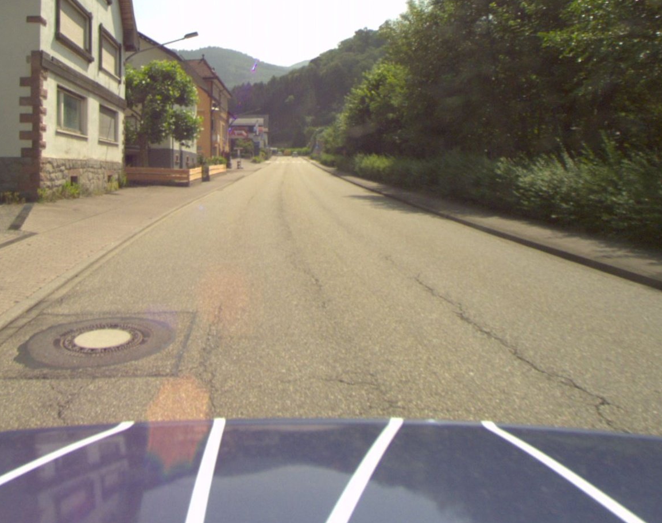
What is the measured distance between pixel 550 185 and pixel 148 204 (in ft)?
36.6

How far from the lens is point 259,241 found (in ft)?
34.6

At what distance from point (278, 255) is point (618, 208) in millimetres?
5937

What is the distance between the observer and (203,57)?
47.2 meters

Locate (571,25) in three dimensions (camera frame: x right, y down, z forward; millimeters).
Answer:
(6146, -6178, 14312)

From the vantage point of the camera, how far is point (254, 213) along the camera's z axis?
15.7m

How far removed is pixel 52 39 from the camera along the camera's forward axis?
1237 centimetres

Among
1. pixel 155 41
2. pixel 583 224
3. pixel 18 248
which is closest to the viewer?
pixel 18 248

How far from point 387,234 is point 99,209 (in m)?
7.95

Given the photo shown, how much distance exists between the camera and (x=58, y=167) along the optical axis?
1330 centimetres

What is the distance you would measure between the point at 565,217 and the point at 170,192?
15.0 meters

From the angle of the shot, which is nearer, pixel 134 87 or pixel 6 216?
pixel 6 216

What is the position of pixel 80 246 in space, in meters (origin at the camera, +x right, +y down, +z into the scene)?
(-4.44, -0.18, 8.74)

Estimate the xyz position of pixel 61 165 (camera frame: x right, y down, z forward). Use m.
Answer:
(-7.65, -2.58, 13.55)

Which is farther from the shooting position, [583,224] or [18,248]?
[583,224]

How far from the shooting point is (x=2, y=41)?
11348mm

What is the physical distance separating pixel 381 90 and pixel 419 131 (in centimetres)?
1127

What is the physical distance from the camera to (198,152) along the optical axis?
39874 millimetres

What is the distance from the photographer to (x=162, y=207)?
15693mm

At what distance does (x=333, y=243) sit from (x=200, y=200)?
396 inches

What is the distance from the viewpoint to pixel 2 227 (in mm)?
9388

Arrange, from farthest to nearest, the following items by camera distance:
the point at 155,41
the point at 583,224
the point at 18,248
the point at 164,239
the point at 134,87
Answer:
the point at 155,41
the point at 134,87
the point at 583,224
the point at 164,239
the point at 18,248

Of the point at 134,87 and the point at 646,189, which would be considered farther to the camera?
the point at 134,87
